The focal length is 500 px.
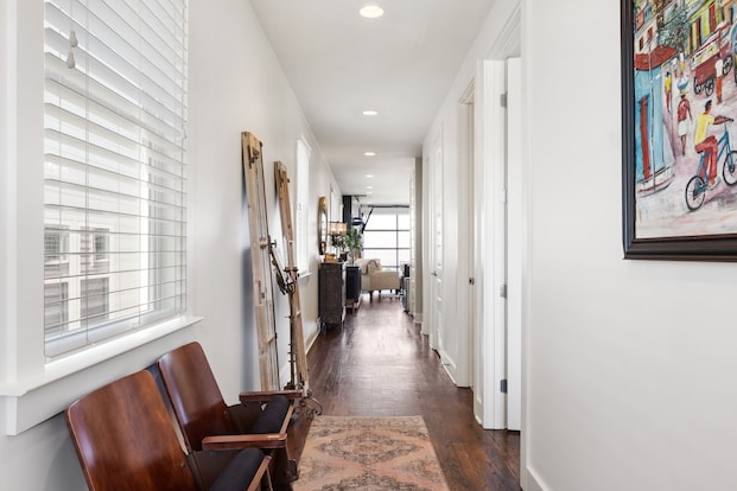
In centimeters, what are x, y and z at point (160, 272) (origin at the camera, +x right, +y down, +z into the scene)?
(-75, 10, 181)

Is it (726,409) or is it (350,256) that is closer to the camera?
(726,409)

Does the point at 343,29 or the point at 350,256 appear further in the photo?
the point at 350,256

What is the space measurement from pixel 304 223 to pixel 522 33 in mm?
3398

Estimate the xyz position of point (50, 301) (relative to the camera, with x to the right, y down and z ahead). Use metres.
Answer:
(-0.74, 0.13, 1.16)

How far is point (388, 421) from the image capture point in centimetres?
328

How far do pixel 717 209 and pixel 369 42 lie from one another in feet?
9.36

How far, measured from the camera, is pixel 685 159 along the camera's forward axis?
3.70 feet

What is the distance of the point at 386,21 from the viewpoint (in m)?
3.13

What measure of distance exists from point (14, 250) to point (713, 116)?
1446 mm

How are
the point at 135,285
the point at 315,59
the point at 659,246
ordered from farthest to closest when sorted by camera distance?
the point at 315,59
the point at 135,285
the point at 659,246

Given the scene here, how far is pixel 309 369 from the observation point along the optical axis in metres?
4.70

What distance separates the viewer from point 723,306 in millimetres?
1021

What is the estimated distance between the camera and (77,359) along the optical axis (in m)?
1.23

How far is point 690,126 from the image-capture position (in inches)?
43.6

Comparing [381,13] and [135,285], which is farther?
[381,13]

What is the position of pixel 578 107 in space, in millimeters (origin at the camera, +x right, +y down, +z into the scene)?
(723, -476, 1716)

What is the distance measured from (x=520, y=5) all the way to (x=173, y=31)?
1.58 metres

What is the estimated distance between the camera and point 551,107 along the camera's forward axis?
1.98 m

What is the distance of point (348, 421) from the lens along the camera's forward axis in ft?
10.8

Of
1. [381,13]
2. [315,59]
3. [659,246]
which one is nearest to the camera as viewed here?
[659,246]

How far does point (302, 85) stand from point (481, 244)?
7.44 feet

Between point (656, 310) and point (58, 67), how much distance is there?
5.17 feet
